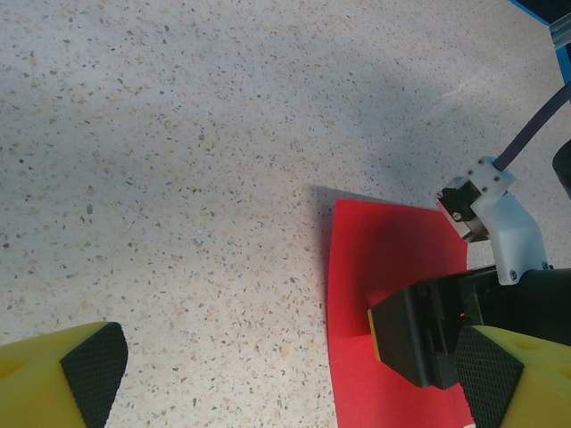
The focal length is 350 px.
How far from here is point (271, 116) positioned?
0.27m

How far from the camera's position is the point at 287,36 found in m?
0.30

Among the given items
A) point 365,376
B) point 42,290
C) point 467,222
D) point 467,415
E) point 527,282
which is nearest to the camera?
point 42,290

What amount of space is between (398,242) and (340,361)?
11.5 centimetres

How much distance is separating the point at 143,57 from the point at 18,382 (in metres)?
0.22

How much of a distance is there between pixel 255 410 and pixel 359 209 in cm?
16.7

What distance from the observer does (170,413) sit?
0.19 m

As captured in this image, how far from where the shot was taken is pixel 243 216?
240mm

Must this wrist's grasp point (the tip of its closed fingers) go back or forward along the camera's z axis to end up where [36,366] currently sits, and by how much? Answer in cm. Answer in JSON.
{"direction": "back", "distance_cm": 2.6}

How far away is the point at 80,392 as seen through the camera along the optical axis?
75mm

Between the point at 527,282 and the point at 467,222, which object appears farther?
the point at 467,222

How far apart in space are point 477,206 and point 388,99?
0.575 ft

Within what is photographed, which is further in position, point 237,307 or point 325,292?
point 325,292

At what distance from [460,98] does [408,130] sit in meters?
0.12

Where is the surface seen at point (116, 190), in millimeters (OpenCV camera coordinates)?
(-100, -14, 204)

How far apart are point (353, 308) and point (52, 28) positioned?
0.27m

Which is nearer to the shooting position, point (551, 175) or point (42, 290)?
point (42, 290)

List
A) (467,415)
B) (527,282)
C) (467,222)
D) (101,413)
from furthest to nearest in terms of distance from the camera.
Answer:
(467,415), (467,222), (527,282), (101,413)

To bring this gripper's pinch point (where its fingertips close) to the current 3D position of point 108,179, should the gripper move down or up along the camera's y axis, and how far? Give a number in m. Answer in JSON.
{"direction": "up", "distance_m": 0.054}

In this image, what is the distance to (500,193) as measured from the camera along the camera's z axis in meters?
0.21

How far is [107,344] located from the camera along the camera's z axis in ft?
0.28

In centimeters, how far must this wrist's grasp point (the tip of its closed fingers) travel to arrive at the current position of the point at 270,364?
14.6

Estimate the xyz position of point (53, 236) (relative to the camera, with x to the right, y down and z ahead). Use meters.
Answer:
(-0.123, 0.012, 0.183)

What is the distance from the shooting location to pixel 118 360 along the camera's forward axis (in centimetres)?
9.0

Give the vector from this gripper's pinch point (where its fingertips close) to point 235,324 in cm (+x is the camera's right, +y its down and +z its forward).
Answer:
(-3.3, 3.6, 12.6)

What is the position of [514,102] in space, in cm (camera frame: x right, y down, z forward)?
(32.7, -15.8, 49.1)

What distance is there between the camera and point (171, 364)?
0.642ft
